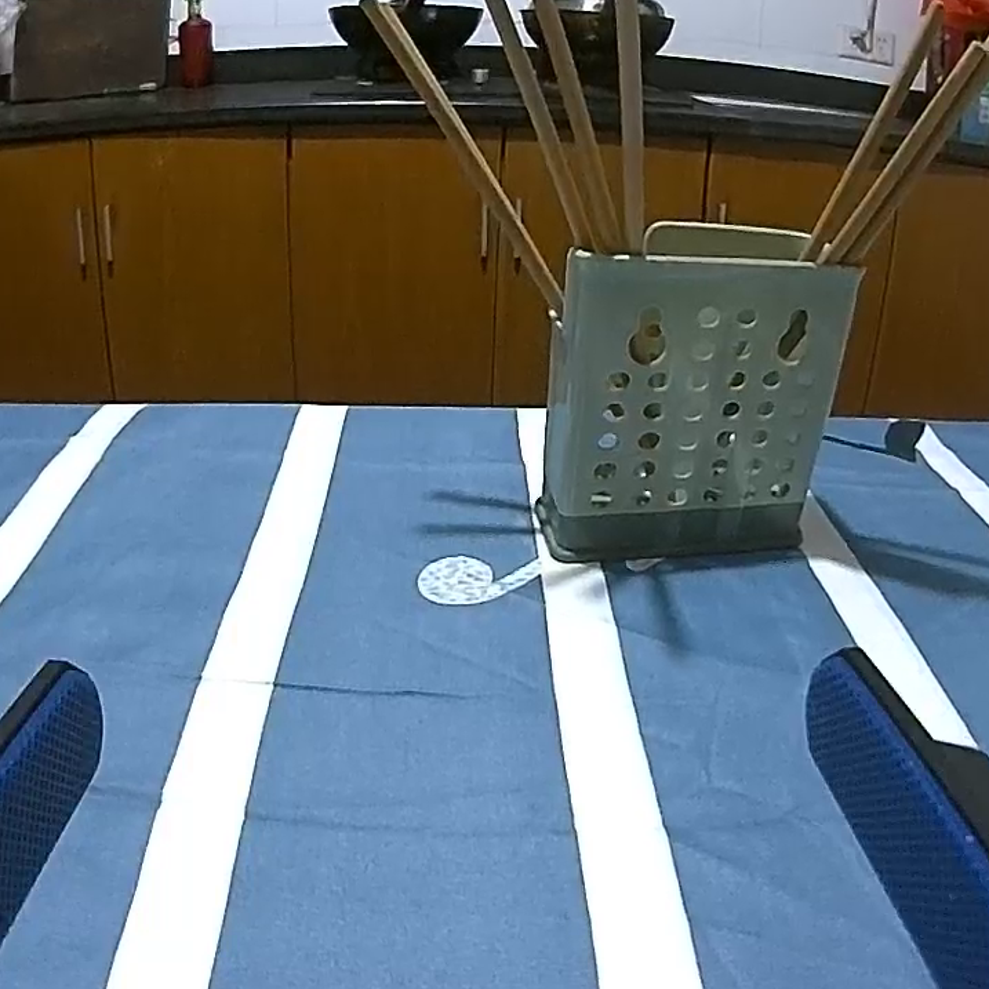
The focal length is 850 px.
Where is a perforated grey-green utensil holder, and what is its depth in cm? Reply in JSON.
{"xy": [700, 353], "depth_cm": 35.4}
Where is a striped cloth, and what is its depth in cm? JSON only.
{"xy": [461, 945], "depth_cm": 20.5}
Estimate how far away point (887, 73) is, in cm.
193.2
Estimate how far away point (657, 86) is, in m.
1.97
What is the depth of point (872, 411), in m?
1.70
